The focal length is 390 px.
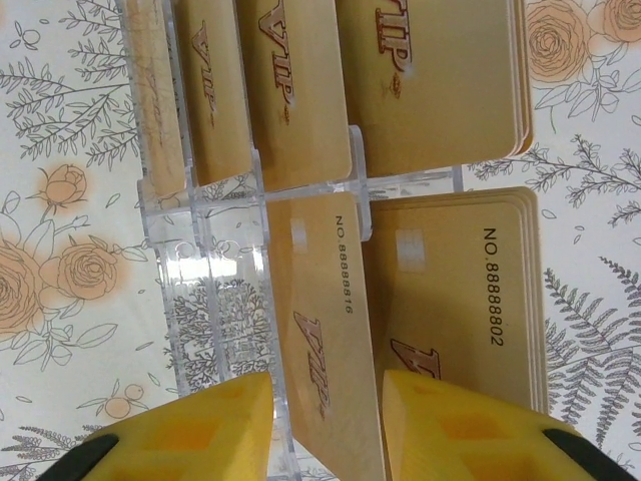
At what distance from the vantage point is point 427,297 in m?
0.09

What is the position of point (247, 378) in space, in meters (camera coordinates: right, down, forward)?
(-0.016, 0.030, 0.085)

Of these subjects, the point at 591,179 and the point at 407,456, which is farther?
the point at 591,179

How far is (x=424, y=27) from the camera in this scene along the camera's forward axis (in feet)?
0.27

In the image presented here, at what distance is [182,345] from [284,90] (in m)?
0.13

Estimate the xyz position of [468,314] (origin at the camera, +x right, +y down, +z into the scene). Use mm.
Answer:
(32, 16, 86)

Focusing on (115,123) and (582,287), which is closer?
(115,123)

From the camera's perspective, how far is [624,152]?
7.51 inches

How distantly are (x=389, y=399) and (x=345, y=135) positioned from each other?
6.0cm

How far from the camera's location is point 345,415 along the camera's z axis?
0.356 feet

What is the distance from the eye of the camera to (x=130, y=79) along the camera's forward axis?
0.566 feet

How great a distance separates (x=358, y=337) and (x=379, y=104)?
0.06m

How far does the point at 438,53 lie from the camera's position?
80 mm

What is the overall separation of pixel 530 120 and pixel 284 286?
8.3cm

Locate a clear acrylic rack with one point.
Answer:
(210,301)

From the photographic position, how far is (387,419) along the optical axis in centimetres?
9.0

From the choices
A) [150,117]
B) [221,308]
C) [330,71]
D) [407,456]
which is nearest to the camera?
[407,456]

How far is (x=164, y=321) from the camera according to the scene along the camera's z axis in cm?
18.4
